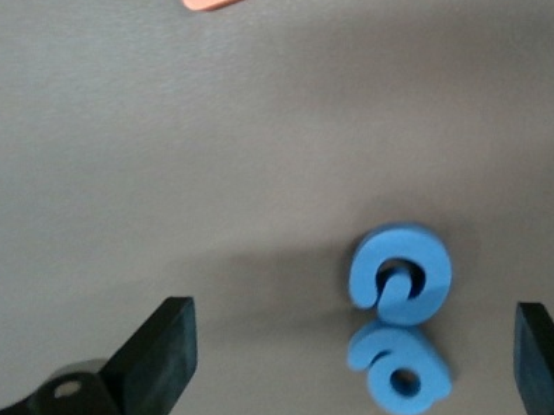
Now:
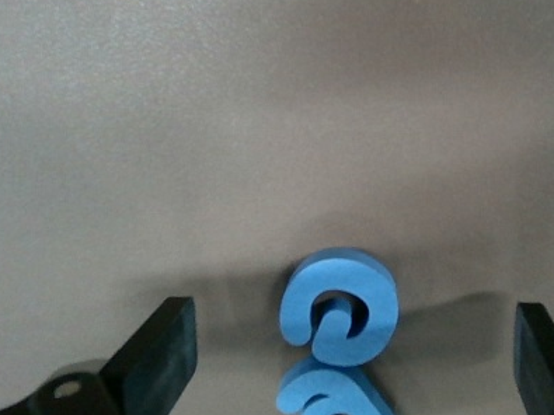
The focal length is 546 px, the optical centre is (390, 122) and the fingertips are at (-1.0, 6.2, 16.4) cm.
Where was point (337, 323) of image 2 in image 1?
[399, 287]
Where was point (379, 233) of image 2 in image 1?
[431, 208]
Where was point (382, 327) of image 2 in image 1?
[438, 288]
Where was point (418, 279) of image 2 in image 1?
[467, 246]
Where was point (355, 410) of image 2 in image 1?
[416, 364]
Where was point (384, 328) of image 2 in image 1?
[440, 290]
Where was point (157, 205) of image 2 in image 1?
[241, 191]
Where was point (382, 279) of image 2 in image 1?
[436, 247]
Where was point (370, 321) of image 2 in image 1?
[428, 284]
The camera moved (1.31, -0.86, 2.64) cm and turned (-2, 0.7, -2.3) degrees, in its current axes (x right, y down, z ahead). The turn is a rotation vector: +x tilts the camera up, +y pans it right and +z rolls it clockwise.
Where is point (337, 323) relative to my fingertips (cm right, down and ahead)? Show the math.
Same point in image 1: (399, 287)
Lens distortion: small
With the camera's turn undone = (399, 287) rotated by (2, -0.7, 2.3) degrees = (386, 266)
Parallax in y = 266 − 323 = -57 px
Pixels from centre = 266 − 122 = 144 px
Depth = (focal length × move down − pixels from centre × move ahead) / parallax = (546 × (-0.86) − 144 × 2.64) / (-57) = (-469.56 − 380.16) / (-57) = -849.72 / (-57) = 14.9 cm
Right of the camera = (x − centre x) × depth / focal length = (337 − 390) × 14.9 / 546 = -1.4 cm
Down from the camera = (y − centre y) × depth / focal length = (323 − 122) × 14.9 / 546 = 5.5 cm
From the fingertips = (right, down, depth) − fingertips = (-1.4, 5.5, 14.9) − (-1.0, 6.2, 16.4) = (-0.4, -0.7, -1.5) cm
Between the fingers? yes
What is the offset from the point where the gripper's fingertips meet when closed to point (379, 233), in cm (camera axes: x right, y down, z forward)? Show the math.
Same point in image 1: (431, 208)
Lens distortion: small
With the camera's turn undone = (431, 208) rotated by (2, -0.7, 2.3) degrees = (421, 190)
Parallax in y = 190 − 233 = -43 px
Pixels from centre = 190 − 122 = 68 px
Depth = (focal length × move down − pixels from centre × move ahead) / parallax = (546 × (-0.86) − 68 × 2.64) / (-43) = (-469.56 − 179.52) / (-43) = -649.08 / (-43) = 15.1 cm
Right of the camera = (x − centre x) × depth / focal length = (379 − 390) × 15.1 / 546 = -0.3 cm
Down from the camera = (y − centre y) × depth / focal length = (233 − 122) × 15.1 / 546 = 3.1 cm
From the fingertips = (right, down, depth) − fingertips = (-0.3, 3.1, 15.1) − (-1.0, 6.2, 16.4) = (0.7, -3.1, -1.3) cm
Between the fingers? no
